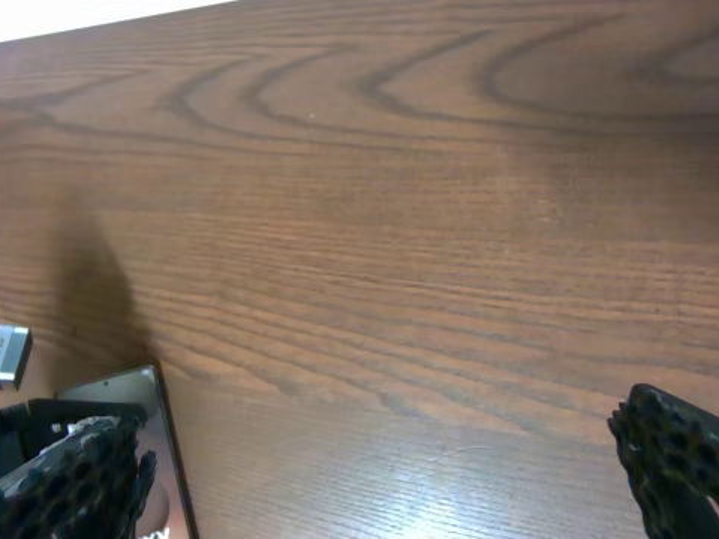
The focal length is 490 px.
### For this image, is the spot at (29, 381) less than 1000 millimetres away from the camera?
Yes.

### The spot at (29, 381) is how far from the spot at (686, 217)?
563 millimetres.

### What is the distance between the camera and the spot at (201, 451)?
386 millimetres.

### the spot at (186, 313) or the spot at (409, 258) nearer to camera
The spot at (409, 258).

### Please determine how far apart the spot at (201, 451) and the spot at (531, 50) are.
394 millimetres.

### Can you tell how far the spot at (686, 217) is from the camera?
295 millimetres.

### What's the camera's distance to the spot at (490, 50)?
358 millimetres.

